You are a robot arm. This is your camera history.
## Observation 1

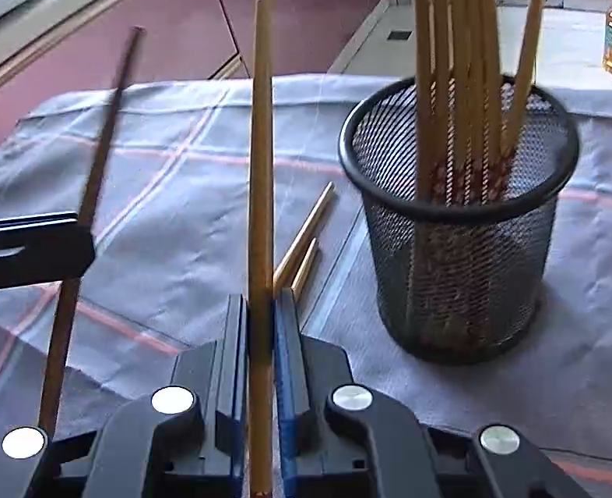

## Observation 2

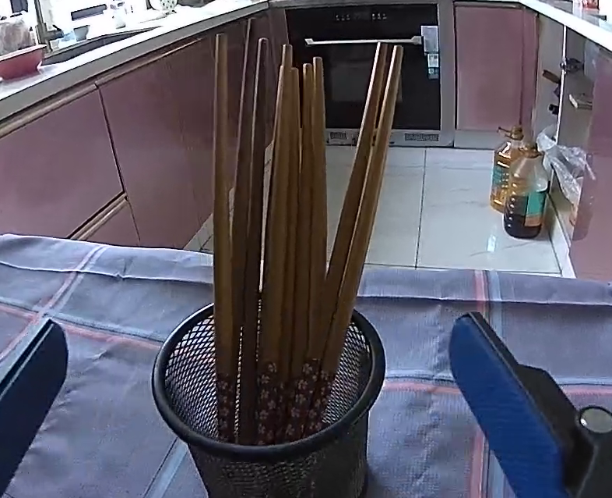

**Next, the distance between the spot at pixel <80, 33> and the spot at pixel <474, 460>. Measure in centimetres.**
185.1

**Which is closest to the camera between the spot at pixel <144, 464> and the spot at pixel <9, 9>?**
spot at pixel <144, 464>

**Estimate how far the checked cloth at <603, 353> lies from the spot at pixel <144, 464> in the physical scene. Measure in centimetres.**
28.7

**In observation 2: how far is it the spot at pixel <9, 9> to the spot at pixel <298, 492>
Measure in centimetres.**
190.1

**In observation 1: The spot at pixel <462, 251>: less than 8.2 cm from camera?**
no

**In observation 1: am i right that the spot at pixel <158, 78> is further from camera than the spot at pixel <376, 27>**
no

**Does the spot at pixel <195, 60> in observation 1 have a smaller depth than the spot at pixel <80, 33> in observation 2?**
yes

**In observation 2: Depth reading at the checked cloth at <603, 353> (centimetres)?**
26.4

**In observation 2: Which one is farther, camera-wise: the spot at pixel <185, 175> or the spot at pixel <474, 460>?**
spot at pixel <185, 175>

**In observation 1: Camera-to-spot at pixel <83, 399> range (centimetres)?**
22.6

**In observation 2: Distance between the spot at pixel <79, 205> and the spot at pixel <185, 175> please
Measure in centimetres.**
55.9

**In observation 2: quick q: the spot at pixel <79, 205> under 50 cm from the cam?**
no

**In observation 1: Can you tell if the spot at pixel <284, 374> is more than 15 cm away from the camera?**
no

